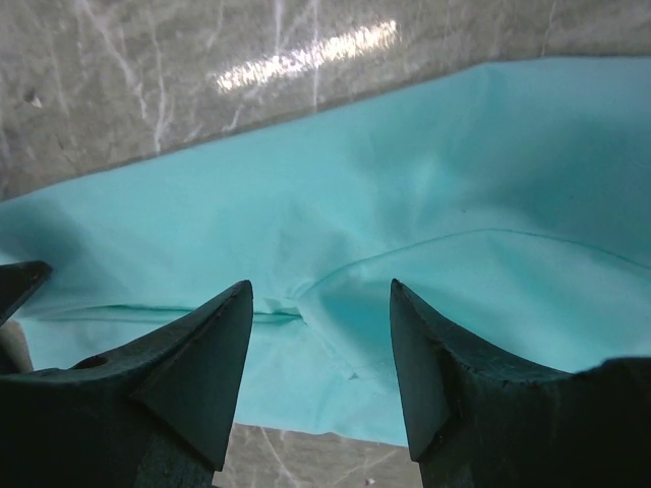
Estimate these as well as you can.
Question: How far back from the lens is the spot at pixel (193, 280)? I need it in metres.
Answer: About 0.291 m from the camera.

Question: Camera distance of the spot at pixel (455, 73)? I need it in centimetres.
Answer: Depth: 17.2 cm.

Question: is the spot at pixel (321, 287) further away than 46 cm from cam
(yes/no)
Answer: No

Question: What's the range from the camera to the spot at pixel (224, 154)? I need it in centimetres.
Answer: The depth is 23.5 cm.

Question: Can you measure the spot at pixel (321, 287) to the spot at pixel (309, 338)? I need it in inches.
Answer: Close to 1.8 in.

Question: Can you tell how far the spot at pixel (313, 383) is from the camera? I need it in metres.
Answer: Maybe 0.282 m.

